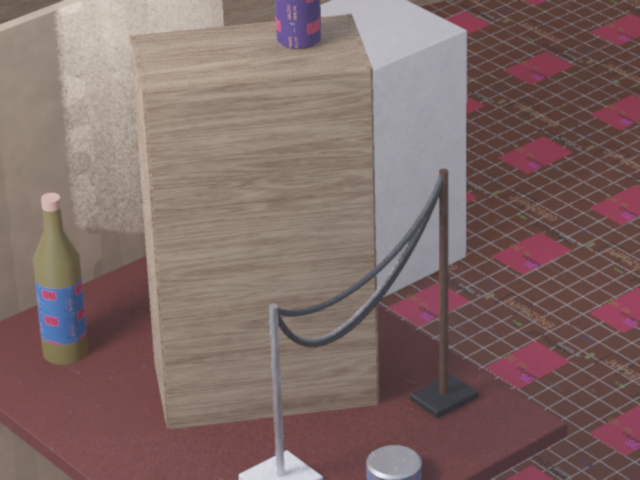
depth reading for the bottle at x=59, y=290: 4.18 m.
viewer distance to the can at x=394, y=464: 3.94 m.
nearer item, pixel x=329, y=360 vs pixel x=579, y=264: Pixel x=329, y=360.
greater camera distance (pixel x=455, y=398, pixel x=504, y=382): Pixel x=504, y=382.
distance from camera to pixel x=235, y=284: 3.97 m.
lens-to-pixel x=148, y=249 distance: 4.07 m.
